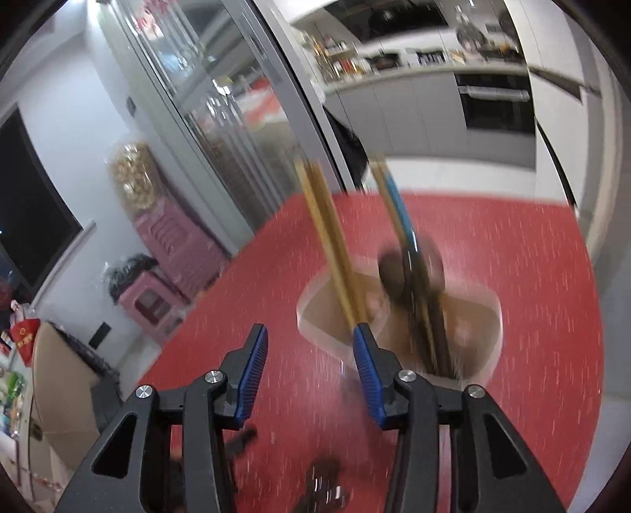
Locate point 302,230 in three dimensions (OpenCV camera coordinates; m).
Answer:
(-0.016, -0.092, 0.562)

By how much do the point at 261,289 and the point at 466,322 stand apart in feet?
1.249

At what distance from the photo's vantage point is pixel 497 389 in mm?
179

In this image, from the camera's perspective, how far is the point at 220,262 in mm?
1561

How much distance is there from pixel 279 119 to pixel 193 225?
3.217ft

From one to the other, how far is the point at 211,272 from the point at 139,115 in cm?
110.7

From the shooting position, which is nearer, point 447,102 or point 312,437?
point 312,437

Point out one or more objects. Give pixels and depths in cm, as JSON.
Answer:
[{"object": "chopsticks", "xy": [331, 253], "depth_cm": 21.1}]

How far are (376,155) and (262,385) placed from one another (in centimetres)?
220.4

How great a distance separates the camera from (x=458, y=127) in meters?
1.301

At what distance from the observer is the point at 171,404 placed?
0.212 feet

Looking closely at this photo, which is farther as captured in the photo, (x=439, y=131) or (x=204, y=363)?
(x=439, y=131)

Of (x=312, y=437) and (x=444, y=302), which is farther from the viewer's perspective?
(x=312, y=437)

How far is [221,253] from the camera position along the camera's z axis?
1.558 m

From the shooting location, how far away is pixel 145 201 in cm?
115.6

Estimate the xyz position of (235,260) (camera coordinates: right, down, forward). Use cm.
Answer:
(-18.7, -2.4, 59.6)

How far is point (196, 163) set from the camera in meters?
0.983

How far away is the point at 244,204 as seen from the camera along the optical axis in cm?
115.5
